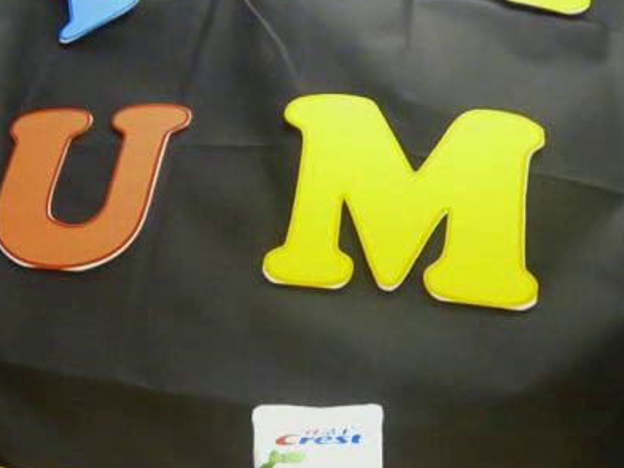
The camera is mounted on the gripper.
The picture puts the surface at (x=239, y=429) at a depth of 58 cm.
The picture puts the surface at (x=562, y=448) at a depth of 56 cm.
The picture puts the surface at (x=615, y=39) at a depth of 73 cm.
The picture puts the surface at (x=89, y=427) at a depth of 58 cm.
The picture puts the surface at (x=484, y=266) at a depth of 62 cm.
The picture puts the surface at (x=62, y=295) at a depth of 63 cm.
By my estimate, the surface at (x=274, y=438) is 12 cm from the camera.
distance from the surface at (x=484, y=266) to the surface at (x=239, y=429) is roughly 39 cm
